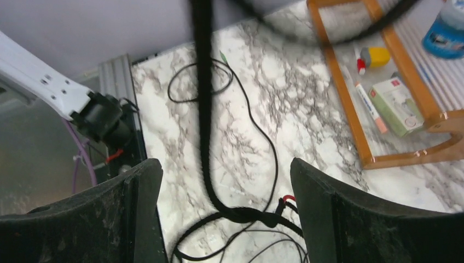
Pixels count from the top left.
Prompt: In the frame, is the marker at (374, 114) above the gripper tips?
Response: Yes.

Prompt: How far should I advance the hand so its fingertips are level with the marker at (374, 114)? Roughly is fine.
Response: Around 242 mm to go.

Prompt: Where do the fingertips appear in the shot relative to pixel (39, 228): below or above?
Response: The fingertips appear above pixel (39, 228) in the shot.

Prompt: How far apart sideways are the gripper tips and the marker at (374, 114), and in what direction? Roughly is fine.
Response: I'd say 282 mm to the right.

